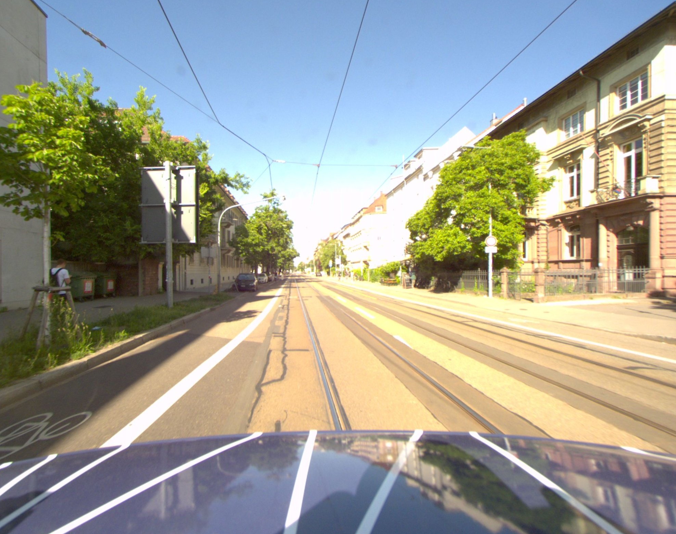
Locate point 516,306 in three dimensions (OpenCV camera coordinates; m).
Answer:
(8.67, 1.96, 16.14)

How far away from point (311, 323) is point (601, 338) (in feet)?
27.8

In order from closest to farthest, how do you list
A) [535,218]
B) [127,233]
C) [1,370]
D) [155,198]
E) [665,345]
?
[1,370]
[665,345]
[155,198]
[127,233]
[535,218]

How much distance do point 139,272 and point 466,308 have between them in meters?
18.0

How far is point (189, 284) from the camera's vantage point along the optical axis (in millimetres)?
24437

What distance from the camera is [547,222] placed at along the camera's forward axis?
22612mm

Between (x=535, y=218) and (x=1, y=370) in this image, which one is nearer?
(x=1, y=370)

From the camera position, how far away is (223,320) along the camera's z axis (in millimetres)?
10828

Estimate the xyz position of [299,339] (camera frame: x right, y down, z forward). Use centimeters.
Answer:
(-100, 179, 757)

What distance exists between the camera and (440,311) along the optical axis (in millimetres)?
14632

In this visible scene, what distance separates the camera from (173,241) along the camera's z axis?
12290 millimetres

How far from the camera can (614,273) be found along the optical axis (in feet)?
60.0

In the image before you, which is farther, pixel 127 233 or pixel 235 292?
pixel 235 292

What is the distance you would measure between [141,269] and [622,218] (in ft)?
86.2

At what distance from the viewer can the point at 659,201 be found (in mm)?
15935

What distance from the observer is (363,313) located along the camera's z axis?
41.9ft

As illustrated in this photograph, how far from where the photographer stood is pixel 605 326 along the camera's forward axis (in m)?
10.9

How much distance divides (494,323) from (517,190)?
10967mm

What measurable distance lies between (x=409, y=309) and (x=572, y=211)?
14.4m

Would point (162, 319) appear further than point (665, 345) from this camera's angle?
Yes

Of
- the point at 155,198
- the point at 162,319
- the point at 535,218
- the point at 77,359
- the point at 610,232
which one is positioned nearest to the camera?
the point at 77,359

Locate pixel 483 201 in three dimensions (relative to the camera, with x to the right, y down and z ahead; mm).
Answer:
(8079, -3700, 18526)

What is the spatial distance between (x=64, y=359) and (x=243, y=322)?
5.47 m
